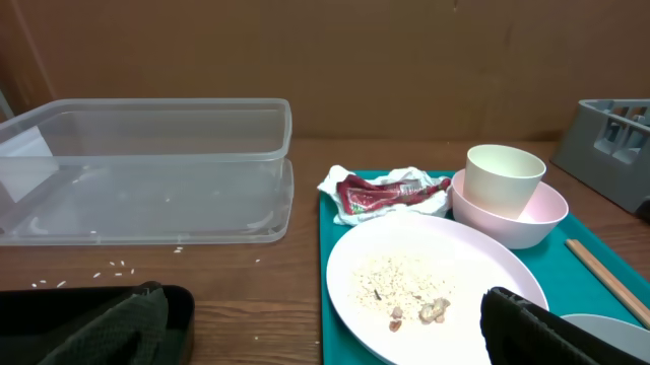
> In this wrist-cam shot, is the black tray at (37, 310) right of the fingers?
no
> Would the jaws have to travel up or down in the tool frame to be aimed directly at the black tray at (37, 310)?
down
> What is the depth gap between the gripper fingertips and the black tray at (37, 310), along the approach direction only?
113 mm
